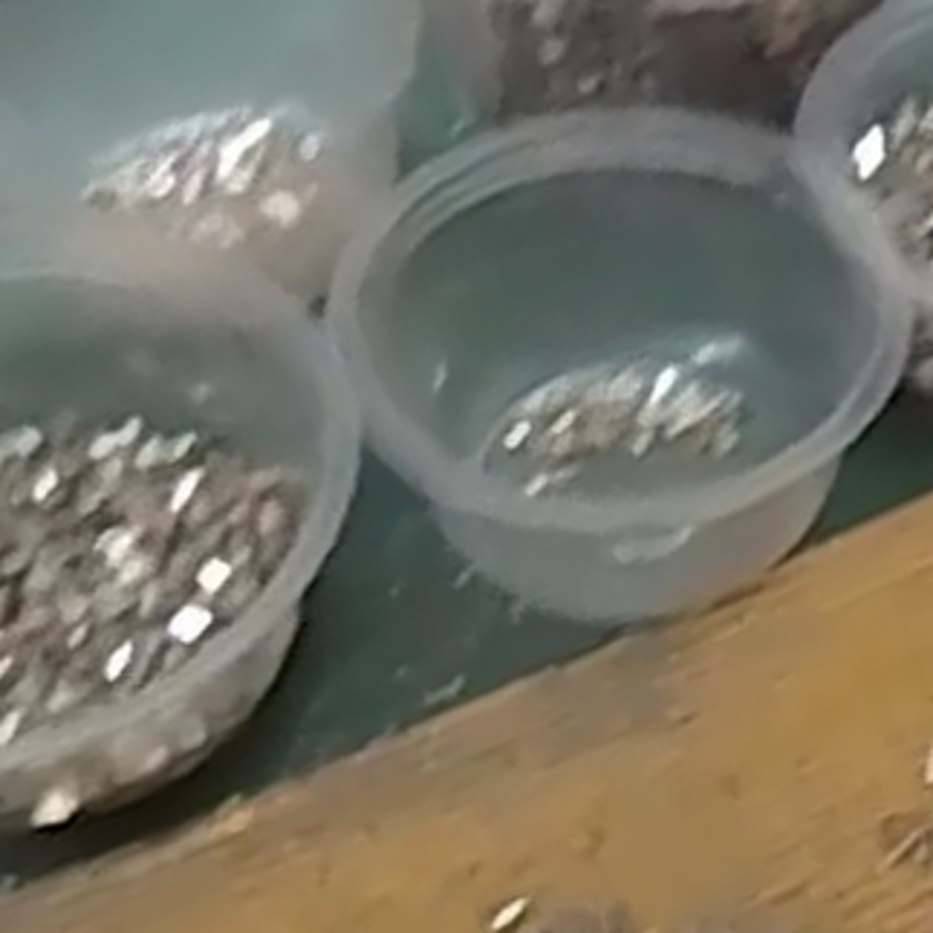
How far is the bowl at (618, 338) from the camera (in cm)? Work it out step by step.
Endpoints: (328, 320), (912, 320)
Real span ≈ 12.9 cm
Span in the image = 912 - 328 = 584 px
Focal length ≈ 2060 px
Distance from the camera = focal length * real span / span in the image = 2060 * 12.9 / 584 = 45.5 cm
